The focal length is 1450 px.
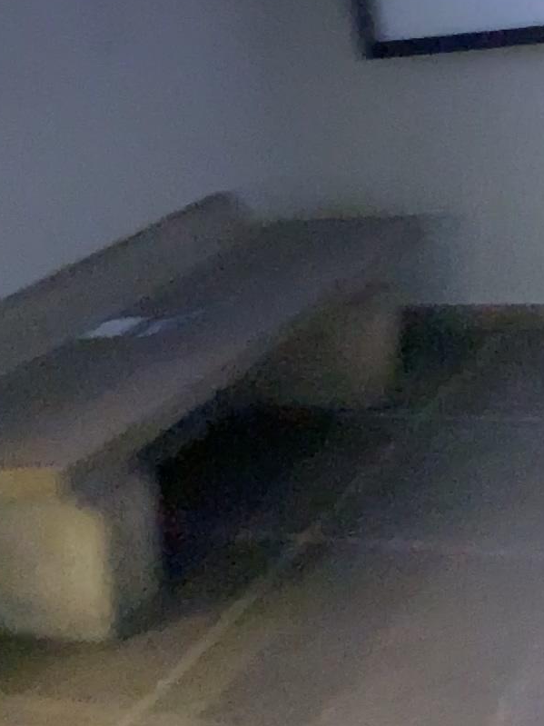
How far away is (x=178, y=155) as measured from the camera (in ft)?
13.2

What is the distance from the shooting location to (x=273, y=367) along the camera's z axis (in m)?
3.94

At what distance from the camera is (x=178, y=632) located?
302cm

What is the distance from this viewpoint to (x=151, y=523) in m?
3.24

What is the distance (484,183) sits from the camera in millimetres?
4272

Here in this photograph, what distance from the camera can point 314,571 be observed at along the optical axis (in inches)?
125

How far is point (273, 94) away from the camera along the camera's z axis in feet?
14.3

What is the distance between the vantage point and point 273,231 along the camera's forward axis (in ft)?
13.7

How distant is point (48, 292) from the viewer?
352 cm

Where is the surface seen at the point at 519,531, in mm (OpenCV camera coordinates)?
(540, 367, 3160)
